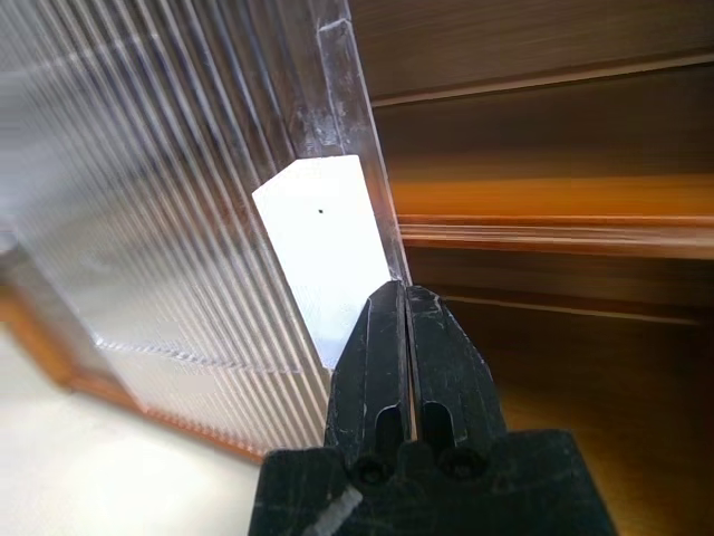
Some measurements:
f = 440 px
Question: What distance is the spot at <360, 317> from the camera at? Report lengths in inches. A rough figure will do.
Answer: 4 in

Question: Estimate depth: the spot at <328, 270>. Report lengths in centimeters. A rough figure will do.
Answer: 12 cm

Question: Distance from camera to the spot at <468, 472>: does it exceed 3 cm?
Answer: Yes

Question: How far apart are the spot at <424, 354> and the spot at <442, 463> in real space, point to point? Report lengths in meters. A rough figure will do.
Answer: 0.02 m

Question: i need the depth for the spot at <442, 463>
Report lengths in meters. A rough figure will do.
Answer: 0.06 m

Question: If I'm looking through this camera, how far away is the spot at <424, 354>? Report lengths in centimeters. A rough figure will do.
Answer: 8 cm

